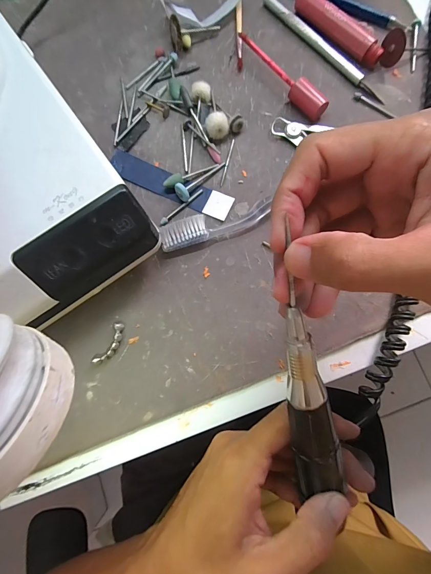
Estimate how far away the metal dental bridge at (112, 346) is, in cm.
21.9
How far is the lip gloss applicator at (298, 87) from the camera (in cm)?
25.2
